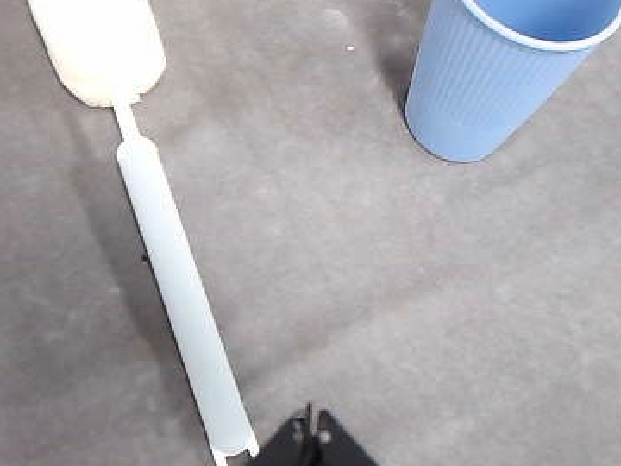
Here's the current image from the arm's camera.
Question: What's farther from the viewpoint: the point at 157,178 or the point at 232,59?
Answer: point at 232,59

Question: Given 20 centimeters, is the point at 57,25 nearer the camera than that? Yes or no?
Answer: no

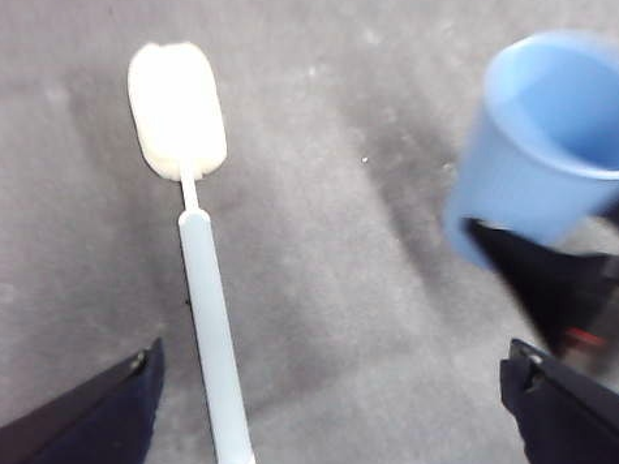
Question: What's farther from the viewpoint: the point at 412,116 or the point at 14,124?
Answer: point at 412,116

Question: Given 60 centimeters, is the point at 299,362 nearer the camera than that? Yes or no?
Answer: yes

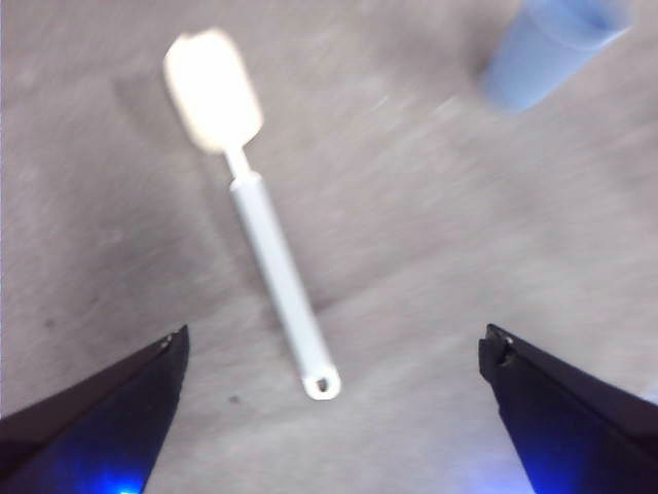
Question: What's farther from the viewpoint: the point at 424,377 or the point at 352,37?
Answer: point at 352,37

Question: Given 18 centimeters, is the point at 377,143 nearer the camera than that? Yes or no?
Answer: no

